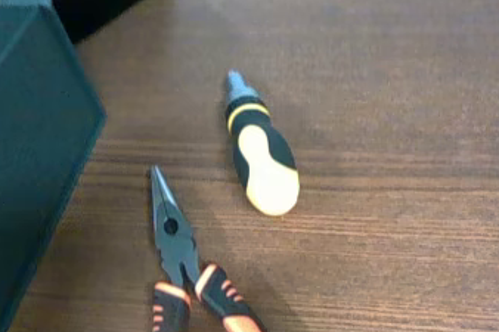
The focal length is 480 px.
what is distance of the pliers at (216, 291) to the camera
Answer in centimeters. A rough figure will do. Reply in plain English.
Around 21 cm.

